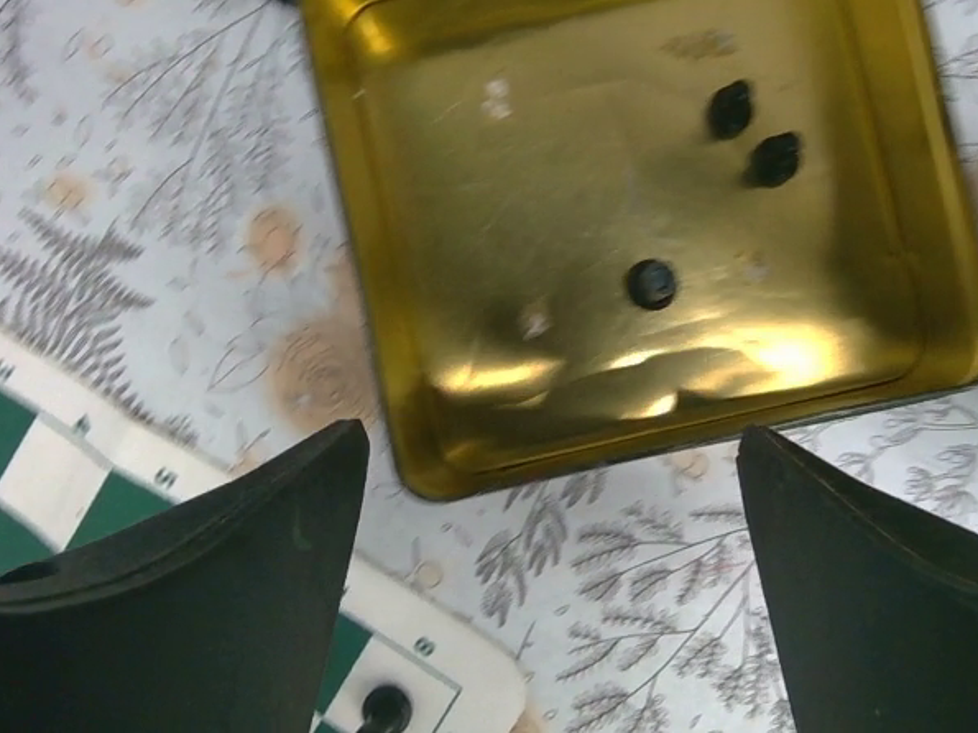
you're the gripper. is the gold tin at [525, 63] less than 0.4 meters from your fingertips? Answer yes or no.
yes

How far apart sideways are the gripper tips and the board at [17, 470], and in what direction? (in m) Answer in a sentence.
It comes to 0.199 meters left.

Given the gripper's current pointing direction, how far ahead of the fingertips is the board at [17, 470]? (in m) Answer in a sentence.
That'd be 0.048 meters.

